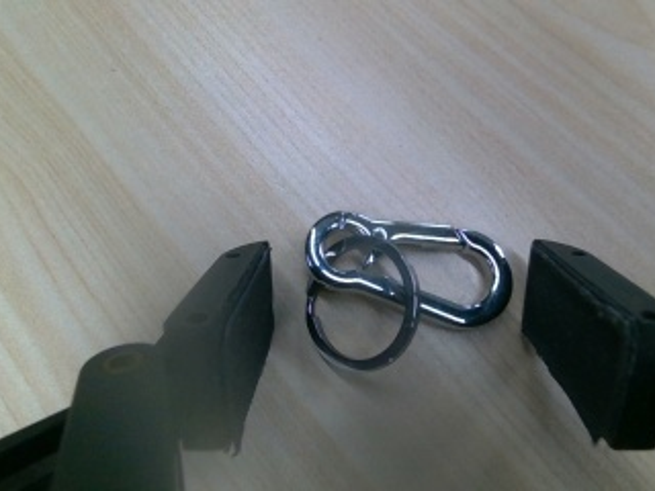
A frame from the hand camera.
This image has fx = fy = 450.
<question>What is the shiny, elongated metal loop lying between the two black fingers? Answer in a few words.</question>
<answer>A carabiner clip</answer>
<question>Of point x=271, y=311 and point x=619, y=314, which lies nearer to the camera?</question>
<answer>point x=619, y=314</answer>
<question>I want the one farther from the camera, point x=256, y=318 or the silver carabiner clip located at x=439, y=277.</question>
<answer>the silver carabiner clip located at x=439, y=277</answer>
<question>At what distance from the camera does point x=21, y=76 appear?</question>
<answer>128 mm</answer>
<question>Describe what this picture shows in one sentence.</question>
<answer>A silver carabiner with a metal ring through it lies on a pale wood-grain surface between the two black fingers of a gripper.</answer>
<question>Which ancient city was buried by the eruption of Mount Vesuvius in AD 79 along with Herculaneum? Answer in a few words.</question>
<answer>Pompeii</answer>
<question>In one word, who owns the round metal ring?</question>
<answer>Unknown</answer>
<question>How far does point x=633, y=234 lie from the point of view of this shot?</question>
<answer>106 mm</answer>
